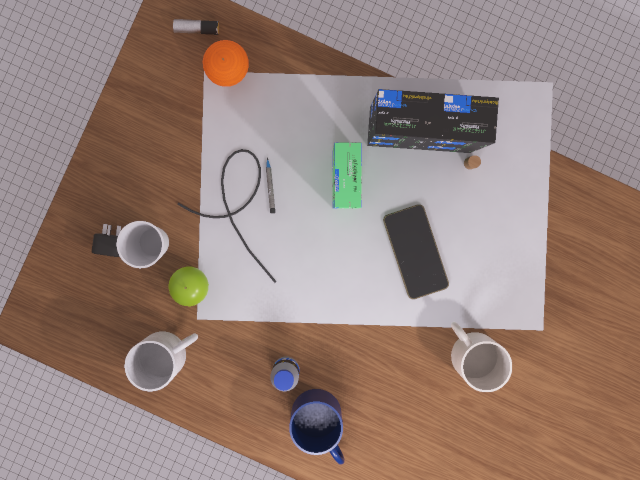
Comparing how far the pen at (x=270, y=187) and the box at (x=432, y=121) are from the camera, the nearer is the box.
Point (x=411, y=169) has a depth from the camera of 1.45m.
In this image, the depth of the mug at (x=480, y=361) is roughly 1.45m.
Between point (x=363, y=121) and the mug at (x=480, y=361), the distance is 0.43m.
The z-distance from the camera to point (x=277, y=474) is 2.12m.
